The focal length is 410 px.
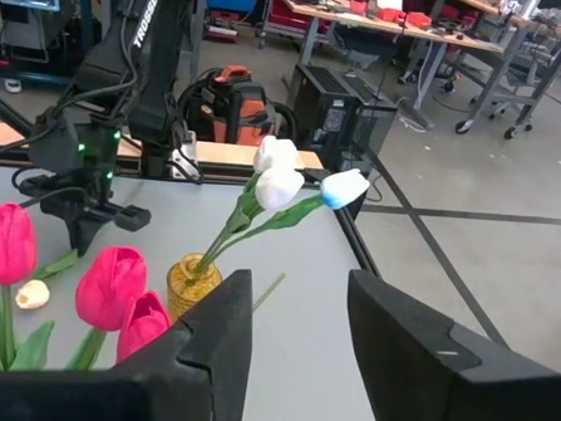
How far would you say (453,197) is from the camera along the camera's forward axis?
277.8 centimetres

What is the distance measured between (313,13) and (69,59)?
168.0 centimetres

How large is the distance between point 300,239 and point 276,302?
0.165m

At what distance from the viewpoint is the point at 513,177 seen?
10.629 ft

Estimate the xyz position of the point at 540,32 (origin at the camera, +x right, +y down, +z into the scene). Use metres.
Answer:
(2.041, -1.402, 3.272)

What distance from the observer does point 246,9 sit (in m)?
3.808

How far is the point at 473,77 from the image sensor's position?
372.4 centimetres

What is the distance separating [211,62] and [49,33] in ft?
4.368

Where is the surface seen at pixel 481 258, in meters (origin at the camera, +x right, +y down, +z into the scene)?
(1.124, 0.268, 2.312)

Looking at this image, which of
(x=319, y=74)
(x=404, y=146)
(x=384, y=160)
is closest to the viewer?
(x=319, y=74)

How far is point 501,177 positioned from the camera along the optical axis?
3.189m

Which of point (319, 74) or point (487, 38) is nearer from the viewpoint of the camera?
point (319, 74)

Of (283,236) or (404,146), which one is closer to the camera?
(283,236)

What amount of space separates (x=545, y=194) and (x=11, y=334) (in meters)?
3.634

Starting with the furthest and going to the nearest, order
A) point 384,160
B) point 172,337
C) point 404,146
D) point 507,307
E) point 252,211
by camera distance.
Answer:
point 404,146 → point 384,160 → point 507,307 → point 252,211 → point 172,337

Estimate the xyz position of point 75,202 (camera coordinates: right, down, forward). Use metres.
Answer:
(-0.262, -0.010, 0.507)

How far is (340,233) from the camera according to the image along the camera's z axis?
0.800 metres

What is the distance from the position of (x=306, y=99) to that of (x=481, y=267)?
1.368 meters

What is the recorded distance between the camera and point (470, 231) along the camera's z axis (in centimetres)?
250.6

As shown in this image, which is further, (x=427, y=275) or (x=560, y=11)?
(x=560, y=11)

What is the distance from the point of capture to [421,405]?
0.220ft

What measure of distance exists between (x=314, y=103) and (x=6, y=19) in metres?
1.877

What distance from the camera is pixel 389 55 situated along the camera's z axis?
3541 mm
